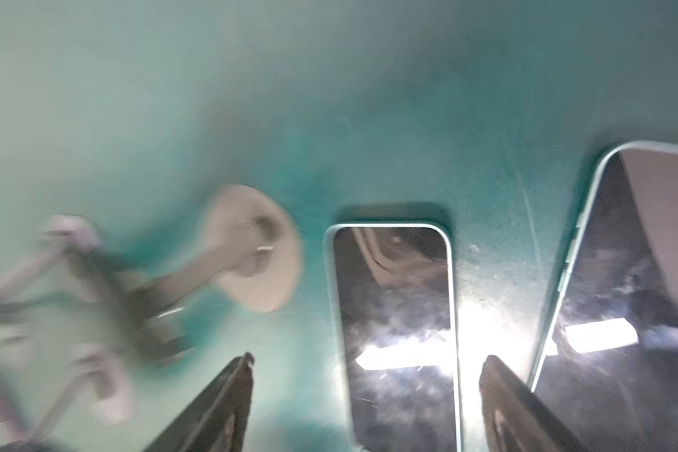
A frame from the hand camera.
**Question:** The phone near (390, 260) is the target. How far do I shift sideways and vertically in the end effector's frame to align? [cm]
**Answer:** right 1.7 cm, down 2.0 cm

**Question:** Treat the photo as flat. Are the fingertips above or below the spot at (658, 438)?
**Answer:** above

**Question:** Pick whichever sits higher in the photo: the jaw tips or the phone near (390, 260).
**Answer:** the phone near (390, 260)

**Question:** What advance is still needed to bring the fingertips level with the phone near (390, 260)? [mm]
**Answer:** roughly 84 mm

